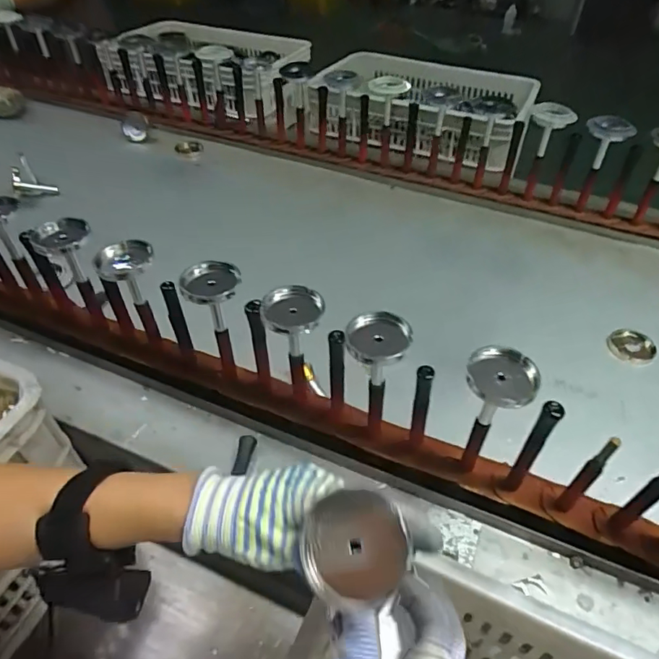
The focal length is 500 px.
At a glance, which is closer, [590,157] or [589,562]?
[589,562]

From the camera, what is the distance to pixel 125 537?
34.4cm

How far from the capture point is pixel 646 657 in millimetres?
354

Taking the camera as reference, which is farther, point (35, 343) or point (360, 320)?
point (35, 343)

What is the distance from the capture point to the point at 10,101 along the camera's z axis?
1.521 metres

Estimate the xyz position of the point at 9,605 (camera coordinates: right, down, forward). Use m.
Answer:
(-0.364, 0.314, 0.592)

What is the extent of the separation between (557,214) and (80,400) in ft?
3.043

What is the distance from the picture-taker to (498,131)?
1.158 m

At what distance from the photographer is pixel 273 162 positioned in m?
1.270

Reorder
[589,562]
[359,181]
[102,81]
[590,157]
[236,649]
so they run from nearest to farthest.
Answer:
[589,562]
[236,649]
[590,157]
[359,181]
[102,81]

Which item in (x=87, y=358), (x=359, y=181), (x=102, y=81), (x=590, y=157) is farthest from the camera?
(x=102, y=81)

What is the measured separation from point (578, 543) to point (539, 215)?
2.360 feet

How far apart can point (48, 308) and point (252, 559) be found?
59.1 cm

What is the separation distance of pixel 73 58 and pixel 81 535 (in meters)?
1.387

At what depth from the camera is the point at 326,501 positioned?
11.54 inches

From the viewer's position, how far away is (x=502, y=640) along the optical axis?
0.415m

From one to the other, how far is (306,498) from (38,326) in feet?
1.982

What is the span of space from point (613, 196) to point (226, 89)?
1011 mm

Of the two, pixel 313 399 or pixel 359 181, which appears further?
pixel 359 181

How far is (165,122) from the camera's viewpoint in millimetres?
1373

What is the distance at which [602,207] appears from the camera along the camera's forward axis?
95.7cm

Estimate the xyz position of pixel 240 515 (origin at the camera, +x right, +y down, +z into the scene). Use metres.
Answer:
(-0.055, 0.115, 0.314)

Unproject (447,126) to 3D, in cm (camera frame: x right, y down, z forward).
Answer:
(28.0, -47.9, 116.7)
